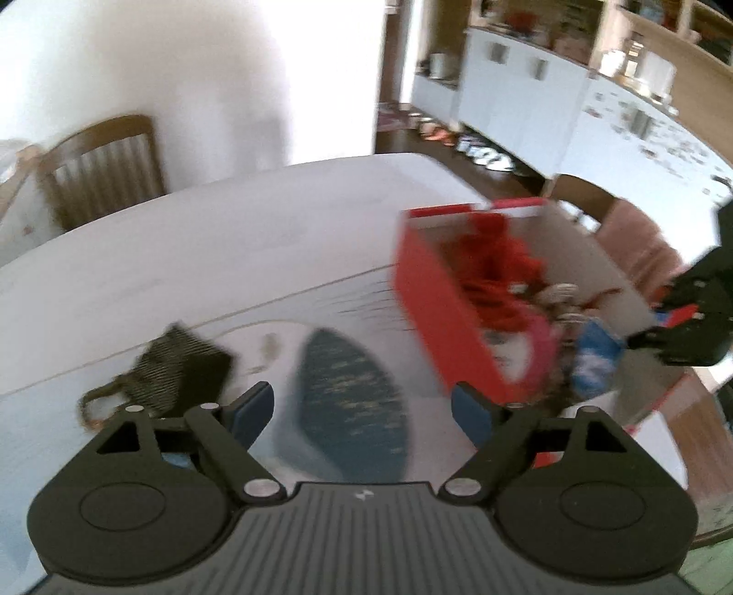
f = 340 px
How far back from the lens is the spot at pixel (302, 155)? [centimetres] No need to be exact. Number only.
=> 124
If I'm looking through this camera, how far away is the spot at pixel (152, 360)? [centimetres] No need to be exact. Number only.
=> 30
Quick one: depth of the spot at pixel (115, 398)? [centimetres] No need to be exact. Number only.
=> 28
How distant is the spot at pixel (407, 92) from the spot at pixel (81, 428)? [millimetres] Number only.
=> 3131
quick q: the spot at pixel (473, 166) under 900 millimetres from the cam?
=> no
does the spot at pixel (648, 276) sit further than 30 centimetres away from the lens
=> yes
